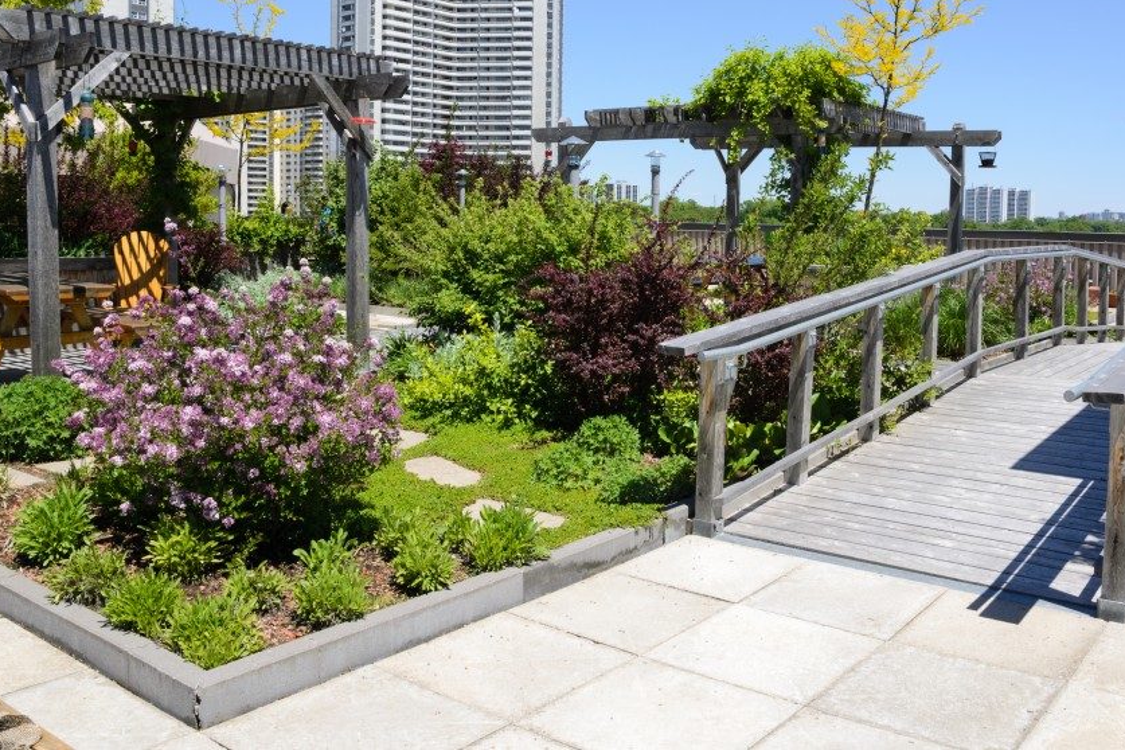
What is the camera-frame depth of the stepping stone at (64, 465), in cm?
630.1
